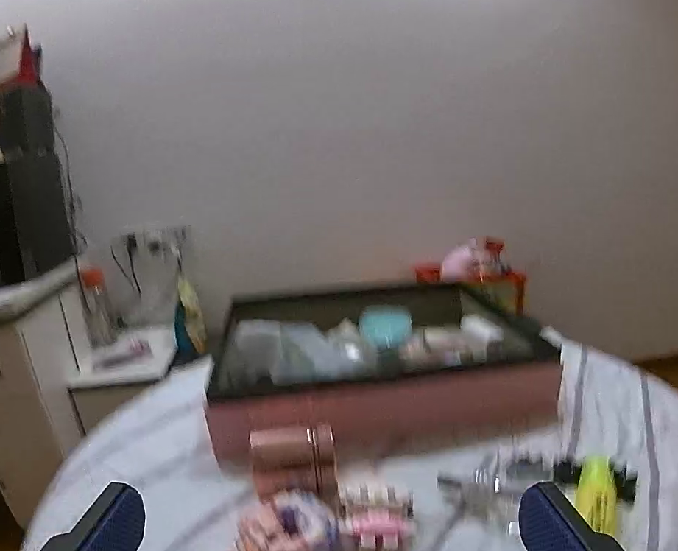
Measure how far the rose-coloured tin at pixel <295, 460> and the point at <547, 177> are from each other. Tell me briefly. -> About 159.7 cm apart.
The rose-coloured tin at pixel <295, 460> — depth? Tell me briefly. -> 25.2 cm.
Say which is more distant from the camera: the point at <547, 177> or the point at <18, 435>. Tell me briefly. -> My answer is the point at <547, 177>.
what's the real distance the point at <18, 435> to the point at <294, 230>
Tell me briefly. -> Around 102.8 cm, point to point.
